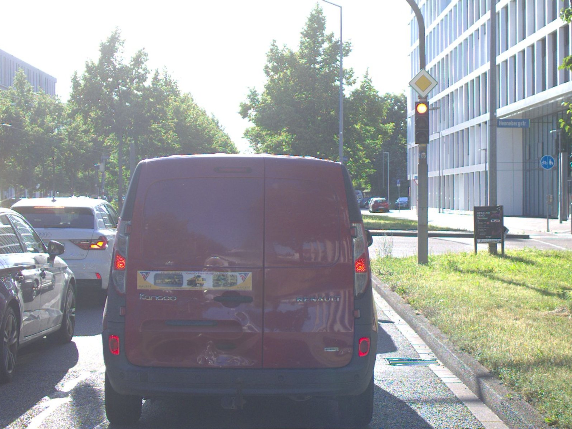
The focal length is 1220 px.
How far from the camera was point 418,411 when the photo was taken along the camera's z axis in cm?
883

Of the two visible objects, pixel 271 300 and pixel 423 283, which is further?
pixel 423 283

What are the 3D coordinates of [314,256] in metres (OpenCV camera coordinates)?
(0.17, 0.25, 7.51)

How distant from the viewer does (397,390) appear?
967cm

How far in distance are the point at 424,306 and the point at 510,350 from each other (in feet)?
14.9

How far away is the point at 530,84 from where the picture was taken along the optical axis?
2871 inches

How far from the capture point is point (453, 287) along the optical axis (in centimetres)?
1773

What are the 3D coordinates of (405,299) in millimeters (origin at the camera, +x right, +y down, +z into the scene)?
(1636, 1158, 16769)

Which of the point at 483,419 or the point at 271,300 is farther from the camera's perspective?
the point at 483,419

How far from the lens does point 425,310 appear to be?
49.6 feet

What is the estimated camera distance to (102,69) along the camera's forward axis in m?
69.3

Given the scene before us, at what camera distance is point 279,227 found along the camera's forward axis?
7.50m

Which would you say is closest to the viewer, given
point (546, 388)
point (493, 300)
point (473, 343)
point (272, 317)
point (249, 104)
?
point (272, 317)

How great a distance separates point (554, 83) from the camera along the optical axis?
221 ft

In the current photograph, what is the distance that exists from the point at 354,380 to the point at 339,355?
0.18 metres

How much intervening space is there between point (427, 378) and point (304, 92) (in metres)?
56.2

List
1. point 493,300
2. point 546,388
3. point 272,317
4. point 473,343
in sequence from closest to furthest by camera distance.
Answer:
1. point 272,317
2. point 546,388
3. point 473,343
4. point 493,300

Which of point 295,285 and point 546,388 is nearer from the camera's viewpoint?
point 295,285

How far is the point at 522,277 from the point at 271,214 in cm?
1301

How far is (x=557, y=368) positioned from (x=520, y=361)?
465mm

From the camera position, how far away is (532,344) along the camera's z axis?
11325mm

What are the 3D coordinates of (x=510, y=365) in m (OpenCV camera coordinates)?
(1.82, 1.21, 9.92)

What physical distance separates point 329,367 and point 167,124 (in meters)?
62.8
